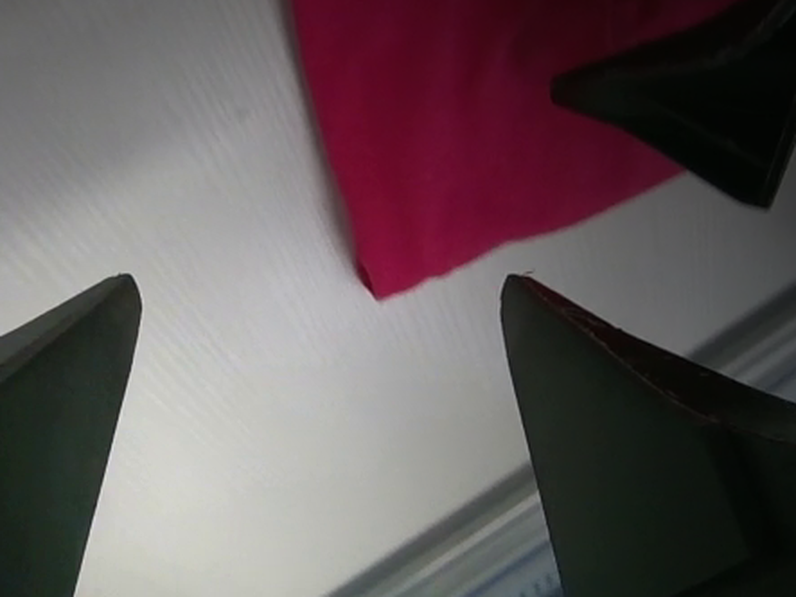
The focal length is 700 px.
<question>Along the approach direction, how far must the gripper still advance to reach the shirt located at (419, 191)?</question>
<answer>0.106 m</answer>
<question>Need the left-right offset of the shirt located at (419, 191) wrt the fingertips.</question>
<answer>0.047 m right</answer>
